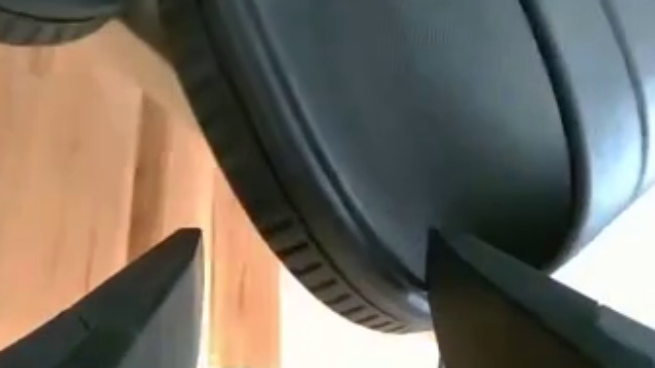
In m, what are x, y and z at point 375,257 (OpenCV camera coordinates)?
(0.007, 0.012, 0.104)

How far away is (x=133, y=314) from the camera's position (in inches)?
2.78

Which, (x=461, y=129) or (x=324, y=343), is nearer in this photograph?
(x=461, y=129)

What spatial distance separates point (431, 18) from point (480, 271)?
5.6cm

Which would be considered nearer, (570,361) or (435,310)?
(570,361)

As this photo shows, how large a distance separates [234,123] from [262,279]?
234 millimetres

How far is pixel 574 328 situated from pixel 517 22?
0.073m

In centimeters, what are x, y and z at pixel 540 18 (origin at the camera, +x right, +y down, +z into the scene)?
(4.1, -3.3, 12.6)

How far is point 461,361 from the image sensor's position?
9.6 centimetres

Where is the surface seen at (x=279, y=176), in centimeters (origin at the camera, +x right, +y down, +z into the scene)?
(-0.8, -0.1, 9.9)

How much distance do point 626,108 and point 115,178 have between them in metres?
0.216

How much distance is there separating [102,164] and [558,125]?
211mm

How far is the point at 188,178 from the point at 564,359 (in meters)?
0.260

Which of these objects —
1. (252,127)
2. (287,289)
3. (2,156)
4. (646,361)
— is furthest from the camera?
(287,289)

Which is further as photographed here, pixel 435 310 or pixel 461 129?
pixel 461 129

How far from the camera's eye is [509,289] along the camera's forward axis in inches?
3.30

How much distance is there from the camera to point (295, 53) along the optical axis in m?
0.102

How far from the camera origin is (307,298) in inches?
13.50

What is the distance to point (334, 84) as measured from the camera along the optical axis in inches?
4.21

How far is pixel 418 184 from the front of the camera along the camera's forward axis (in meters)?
0.116

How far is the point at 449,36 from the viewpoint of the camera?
125 mm

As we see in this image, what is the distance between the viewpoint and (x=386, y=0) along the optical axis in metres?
0.121

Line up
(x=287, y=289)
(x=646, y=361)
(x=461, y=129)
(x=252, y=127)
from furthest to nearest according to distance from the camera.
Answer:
(x=287, y=289) > (x=461, y=129) > (x=252, y=127) > (x=646, y=361)
